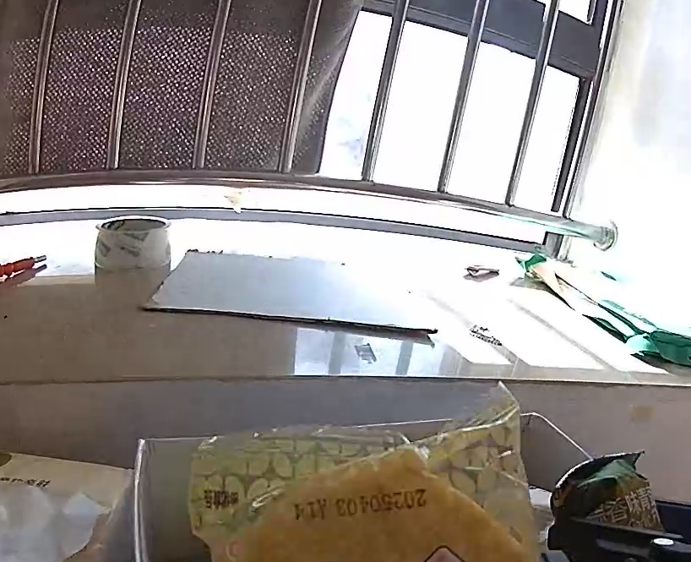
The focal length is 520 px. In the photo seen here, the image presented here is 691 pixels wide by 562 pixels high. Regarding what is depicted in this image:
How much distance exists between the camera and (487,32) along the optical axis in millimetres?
779

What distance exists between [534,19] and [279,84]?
44.4cm

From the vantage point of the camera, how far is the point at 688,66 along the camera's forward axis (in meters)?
0.733

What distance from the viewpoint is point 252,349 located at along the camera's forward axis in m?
0.410

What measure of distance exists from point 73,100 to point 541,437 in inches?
28.95

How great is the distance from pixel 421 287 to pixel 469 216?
15.03 inches

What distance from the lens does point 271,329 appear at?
0.453m

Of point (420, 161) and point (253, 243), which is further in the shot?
point (420, 161)

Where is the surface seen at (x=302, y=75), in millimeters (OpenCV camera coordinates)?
(-65, -310, 733)

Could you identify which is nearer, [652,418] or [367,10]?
[652,418]

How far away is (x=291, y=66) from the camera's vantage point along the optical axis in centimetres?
72.5

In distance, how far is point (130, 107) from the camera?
27.06 inches

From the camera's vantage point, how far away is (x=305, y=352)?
41.7cm

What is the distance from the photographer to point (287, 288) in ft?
1.807

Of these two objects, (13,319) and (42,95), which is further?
(42,95)

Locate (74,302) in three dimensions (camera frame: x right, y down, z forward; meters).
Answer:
(-0.266, 0.006, 0.467)

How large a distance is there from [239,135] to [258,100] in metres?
0.059

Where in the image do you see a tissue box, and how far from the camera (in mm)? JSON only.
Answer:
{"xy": [30, 547], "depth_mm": 218}
